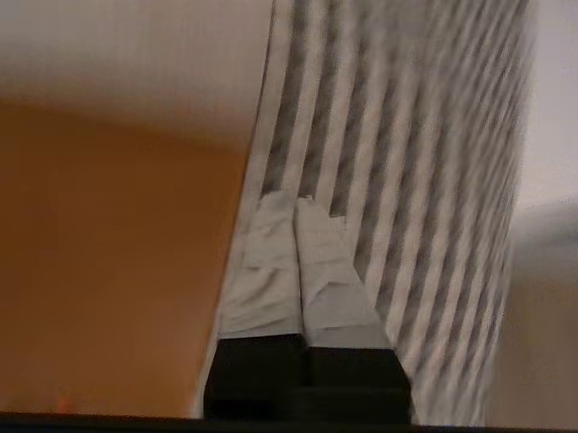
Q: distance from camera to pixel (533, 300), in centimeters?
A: 117.8 cm
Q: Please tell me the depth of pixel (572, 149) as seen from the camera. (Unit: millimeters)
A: 491 mm
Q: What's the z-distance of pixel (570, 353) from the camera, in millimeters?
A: 1190 mm
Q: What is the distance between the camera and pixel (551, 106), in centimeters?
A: 49.2 cm
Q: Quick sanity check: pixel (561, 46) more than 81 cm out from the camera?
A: No
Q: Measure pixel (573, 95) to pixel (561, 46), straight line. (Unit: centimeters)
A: 6.3 cm
